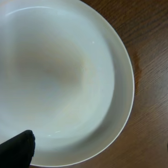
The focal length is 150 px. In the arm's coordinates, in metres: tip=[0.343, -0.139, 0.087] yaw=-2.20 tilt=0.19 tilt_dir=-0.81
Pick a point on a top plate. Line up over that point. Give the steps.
Top plate: pixel (41, 80)
Going straight down, the gripper lands at: (98, 93)
Gap right in the picture ≈ -0.068 m
Gap up in the picture ≈ 0.016 m
Picture right, in the arm's axes = (cos(yaw), sin(yaw)) = (cos(-2.20), sin(-2.20)) = (-0.589, -0.808)
Picture up, in the arm's axes = (-sin(yaw), cos(yaw)) = (0.808, -0.589)
Move = gap right × picture right + gap up × picture up = -0.068 × (-0.589, -0.808) + 0.016 × (0.808, -0.589) = (0.053, 0.046) m
Target = tip + move = (0.343, -0.139) + (0.053, 0.046) = (0.396, -0.093) m
Length of the move = √(0.053² + 0.046²) = 0.070 m
Already lined up (within 0.02 m)? 0.070 ≥ 0.02, so no
